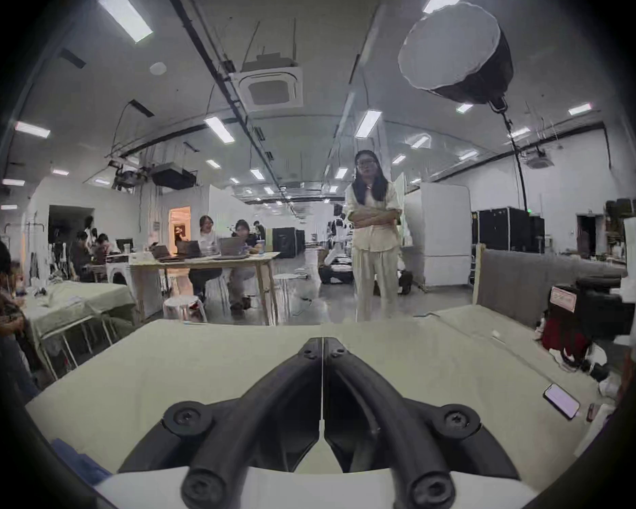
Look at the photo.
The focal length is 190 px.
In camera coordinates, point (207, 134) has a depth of 4.87m.
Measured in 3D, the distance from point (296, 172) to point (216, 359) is 8.37m.
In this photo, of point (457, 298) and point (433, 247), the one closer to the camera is point (457, 298).
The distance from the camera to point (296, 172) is 7.93m.
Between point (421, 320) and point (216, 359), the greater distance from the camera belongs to point (421, 320).
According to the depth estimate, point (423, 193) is 2.68m from the camera.
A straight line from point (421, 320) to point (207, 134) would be 7.16m long.
